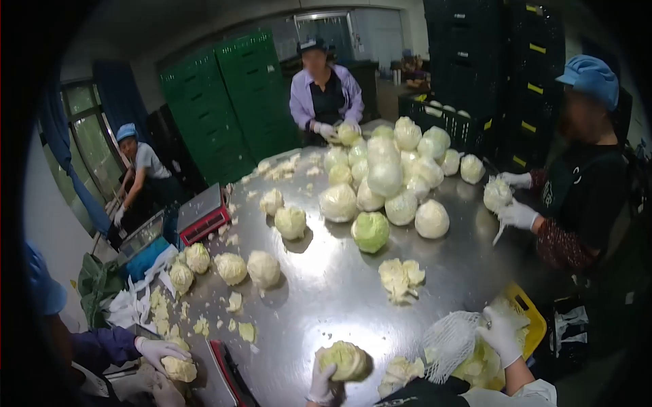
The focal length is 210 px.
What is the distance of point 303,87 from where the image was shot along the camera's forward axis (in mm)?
1267

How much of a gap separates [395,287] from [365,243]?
0.165 m

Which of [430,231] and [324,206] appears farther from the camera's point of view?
[324,206]

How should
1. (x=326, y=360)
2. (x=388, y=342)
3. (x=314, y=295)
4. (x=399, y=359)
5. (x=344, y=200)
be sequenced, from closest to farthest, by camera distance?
(x=326, y=360) → (x=399, y=359) → (x=388, y=342) → (x=314, y=295) → (x=344, y=200)

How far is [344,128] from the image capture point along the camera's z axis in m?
1.271

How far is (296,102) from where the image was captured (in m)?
1.324

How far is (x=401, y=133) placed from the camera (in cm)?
93.8

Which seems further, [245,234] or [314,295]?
[245,234]

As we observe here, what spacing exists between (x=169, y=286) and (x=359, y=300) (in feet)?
3.331

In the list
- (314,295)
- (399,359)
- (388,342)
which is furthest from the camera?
(314,295)

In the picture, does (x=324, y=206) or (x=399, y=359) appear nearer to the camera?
(x=399, y=359)

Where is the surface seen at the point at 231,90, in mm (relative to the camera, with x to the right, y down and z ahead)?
(-1354, -1380, 1888)

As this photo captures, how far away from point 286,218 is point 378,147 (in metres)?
0.455

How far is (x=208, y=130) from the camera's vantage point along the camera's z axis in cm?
206.3

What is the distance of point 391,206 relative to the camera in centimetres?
72.3

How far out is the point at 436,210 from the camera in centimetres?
65.4

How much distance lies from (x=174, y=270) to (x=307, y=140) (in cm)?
119.7

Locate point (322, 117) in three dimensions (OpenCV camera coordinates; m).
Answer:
(-0.170, -0.608, 1.304)

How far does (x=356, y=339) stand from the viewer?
0.511m

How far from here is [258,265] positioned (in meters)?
0.603

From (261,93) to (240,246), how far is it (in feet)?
6.242

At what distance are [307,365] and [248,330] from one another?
243mm

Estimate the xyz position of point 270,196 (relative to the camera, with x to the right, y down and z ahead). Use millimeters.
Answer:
(-333, -54, 865)
